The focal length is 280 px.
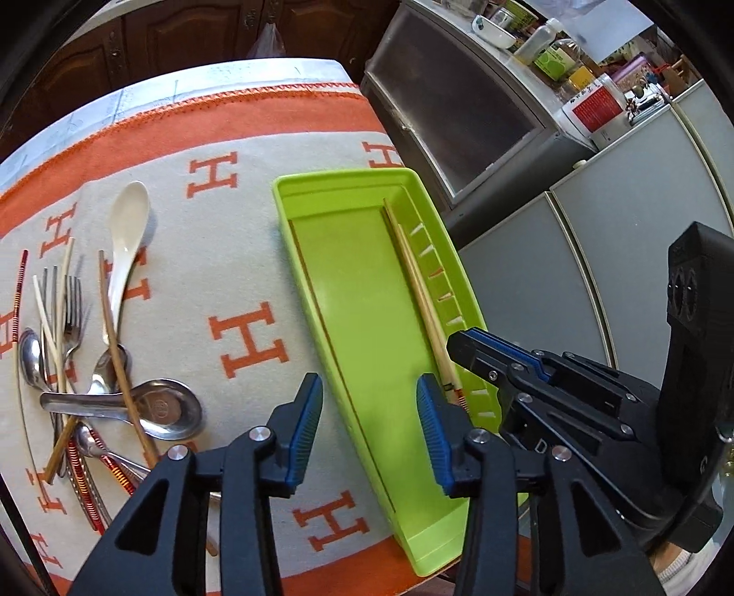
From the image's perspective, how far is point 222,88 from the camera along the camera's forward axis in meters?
0.23

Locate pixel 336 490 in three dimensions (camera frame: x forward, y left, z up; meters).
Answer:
(0.175, 0.021, -0.130)

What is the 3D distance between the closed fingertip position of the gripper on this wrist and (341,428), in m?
0.08

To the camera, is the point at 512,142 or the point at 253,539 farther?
the point at 512,142

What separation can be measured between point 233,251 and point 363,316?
11.1 cm

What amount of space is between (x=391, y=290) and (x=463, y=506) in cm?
20.4

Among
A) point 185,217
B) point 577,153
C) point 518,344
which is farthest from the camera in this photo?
point 518,344

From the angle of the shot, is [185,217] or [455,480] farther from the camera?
[185,217]

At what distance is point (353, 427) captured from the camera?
148 millimetres

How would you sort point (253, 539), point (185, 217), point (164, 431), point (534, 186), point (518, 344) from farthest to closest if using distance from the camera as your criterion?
point (518, 344), point (534, 186), point (185, 217), point (164, 431), point (253, 539)

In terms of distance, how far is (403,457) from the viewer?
197 mm

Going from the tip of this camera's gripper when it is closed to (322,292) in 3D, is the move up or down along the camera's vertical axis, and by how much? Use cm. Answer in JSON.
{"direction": "up", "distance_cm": 4.9}

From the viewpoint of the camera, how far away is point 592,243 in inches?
14.52

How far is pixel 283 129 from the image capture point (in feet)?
0.77

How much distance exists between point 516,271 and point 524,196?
17.0cm

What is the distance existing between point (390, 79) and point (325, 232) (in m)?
0.72

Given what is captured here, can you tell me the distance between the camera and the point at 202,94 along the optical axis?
21.6 cm

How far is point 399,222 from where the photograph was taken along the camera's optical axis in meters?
0.24

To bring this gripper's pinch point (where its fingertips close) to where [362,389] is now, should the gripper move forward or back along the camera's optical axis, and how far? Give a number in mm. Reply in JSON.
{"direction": "forward", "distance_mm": 69}

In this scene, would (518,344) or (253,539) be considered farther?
(518,344)

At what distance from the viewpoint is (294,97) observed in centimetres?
25.2

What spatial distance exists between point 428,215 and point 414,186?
0.092 ft

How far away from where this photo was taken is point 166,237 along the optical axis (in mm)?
176

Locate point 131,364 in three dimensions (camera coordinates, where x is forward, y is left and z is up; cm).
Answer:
(14.7, 16.5, -3.7)

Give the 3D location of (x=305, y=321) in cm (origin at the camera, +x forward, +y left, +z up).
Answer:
(20.0, 4.3, -0.7)

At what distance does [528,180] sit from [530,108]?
0.519ft

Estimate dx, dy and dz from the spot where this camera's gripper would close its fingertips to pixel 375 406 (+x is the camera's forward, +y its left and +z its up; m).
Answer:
(0.069, -0.008, -0.035)
